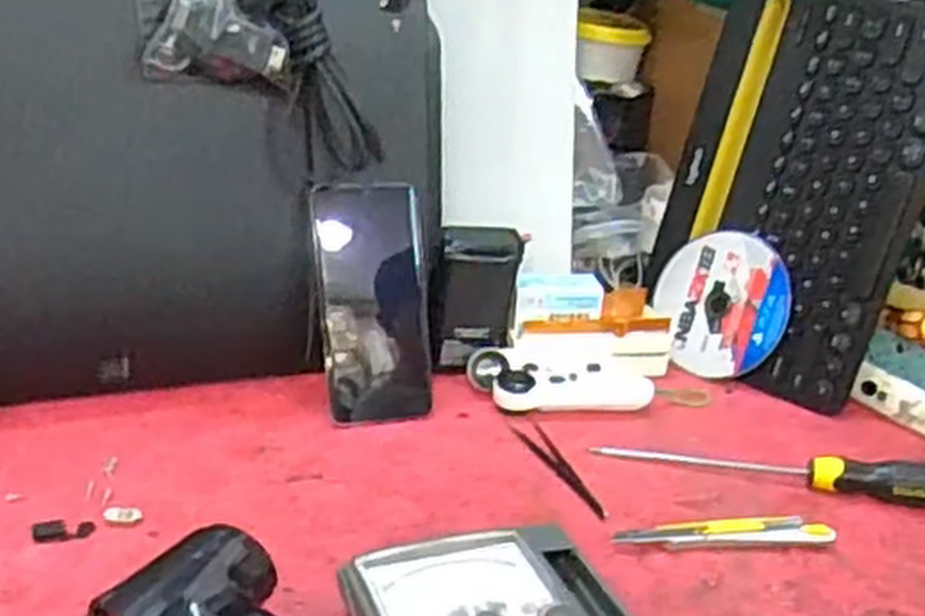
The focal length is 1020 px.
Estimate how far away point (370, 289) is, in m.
0.688
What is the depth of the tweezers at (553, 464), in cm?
66.8
